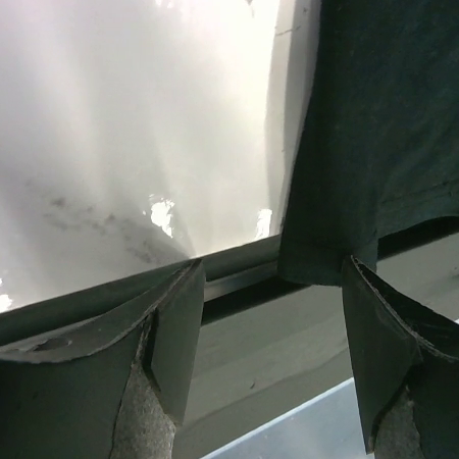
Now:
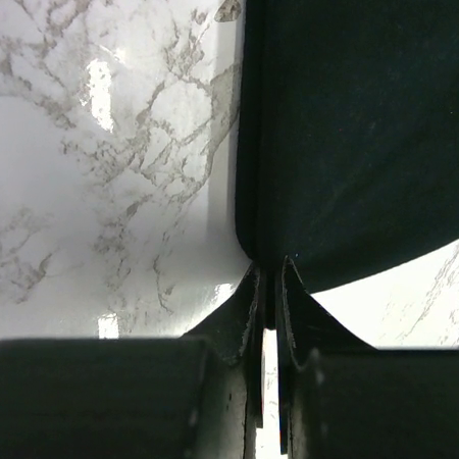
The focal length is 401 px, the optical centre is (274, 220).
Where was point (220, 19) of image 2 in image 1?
moved
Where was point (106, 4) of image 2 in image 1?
out of view
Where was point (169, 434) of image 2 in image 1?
on the gripper
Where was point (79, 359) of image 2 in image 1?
on the gripper
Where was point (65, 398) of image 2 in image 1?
on the gripper
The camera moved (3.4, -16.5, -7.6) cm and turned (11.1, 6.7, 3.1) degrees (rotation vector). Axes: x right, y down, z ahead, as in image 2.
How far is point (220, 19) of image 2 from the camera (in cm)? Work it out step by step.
Same point in image 1: it moved, so can't triangulate
Depth: about 10.3 cm
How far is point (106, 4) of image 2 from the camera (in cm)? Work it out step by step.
Same point in image 1: out of view, so can't triangulate
Depth: about 8.5 cm
